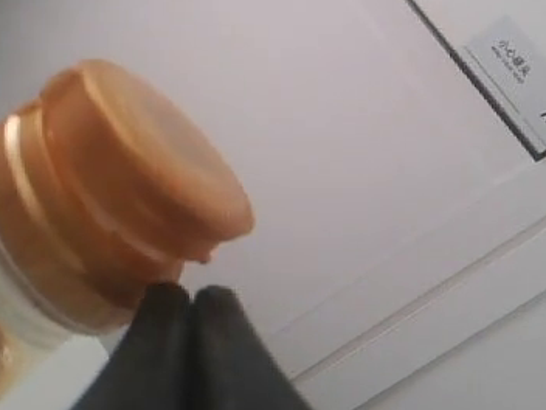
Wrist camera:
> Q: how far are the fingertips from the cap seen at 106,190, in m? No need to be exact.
About 0.03 m straight-line.
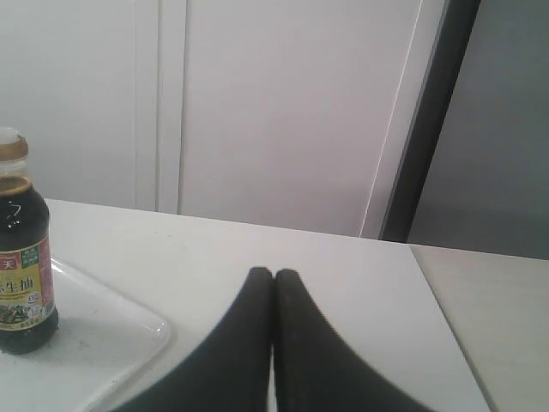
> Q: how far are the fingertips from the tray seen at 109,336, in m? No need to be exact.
About 0.43 m straight-line.
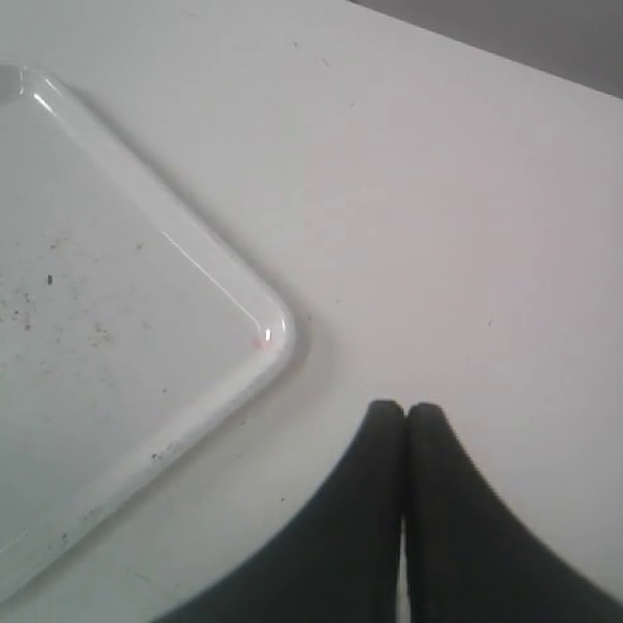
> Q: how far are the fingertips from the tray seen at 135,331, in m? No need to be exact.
About 0.25 m straight-line.
